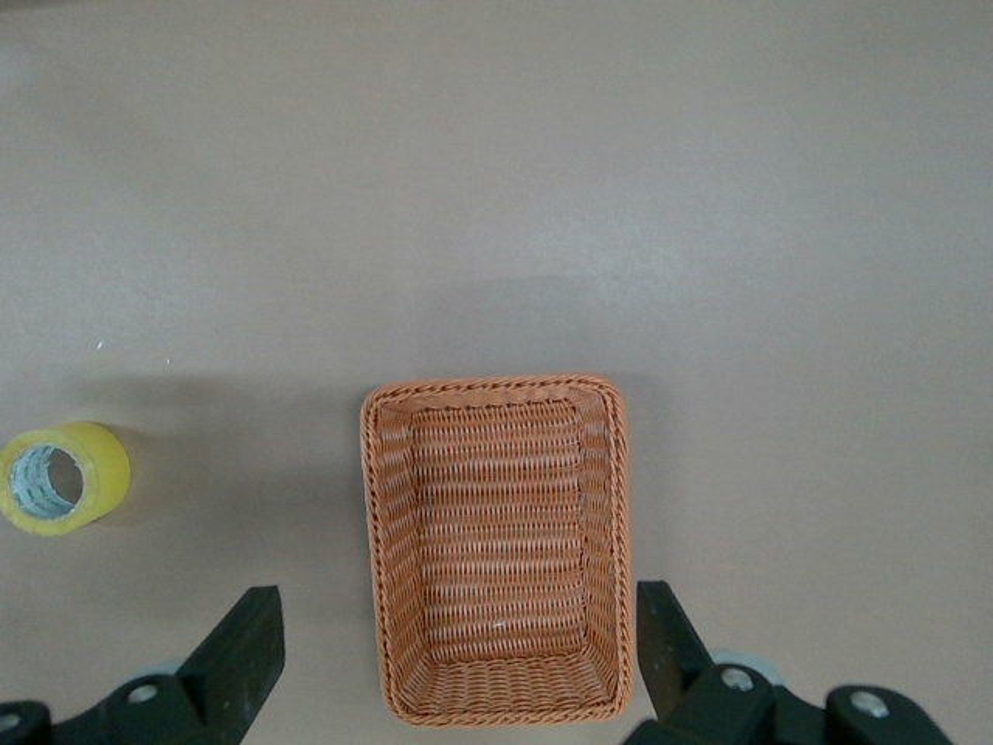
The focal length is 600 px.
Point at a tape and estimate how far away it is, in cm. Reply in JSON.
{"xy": [42, 508], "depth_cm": 61.3}
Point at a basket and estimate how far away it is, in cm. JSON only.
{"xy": [498, 474], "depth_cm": 61.2}
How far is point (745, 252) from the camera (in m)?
0.584
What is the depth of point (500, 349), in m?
0.604
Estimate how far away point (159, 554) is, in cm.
64.6
